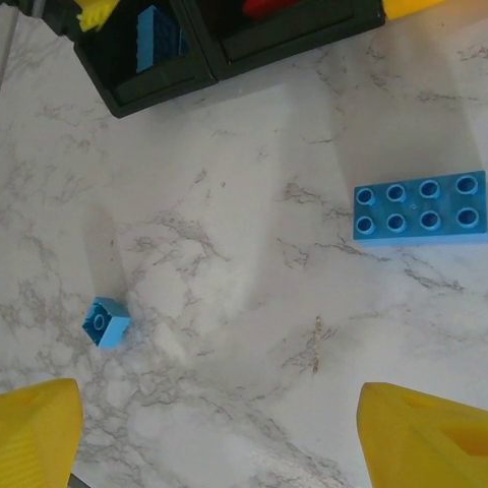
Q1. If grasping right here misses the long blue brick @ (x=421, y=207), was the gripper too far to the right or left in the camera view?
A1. left

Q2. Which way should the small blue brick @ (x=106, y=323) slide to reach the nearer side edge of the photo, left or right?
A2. left

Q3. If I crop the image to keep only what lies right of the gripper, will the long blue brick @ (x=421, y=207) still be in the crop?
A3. yes

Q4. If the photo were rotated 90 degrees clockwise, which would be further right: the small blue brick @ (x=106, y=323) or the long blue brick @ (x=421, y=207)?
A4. the long blue brick

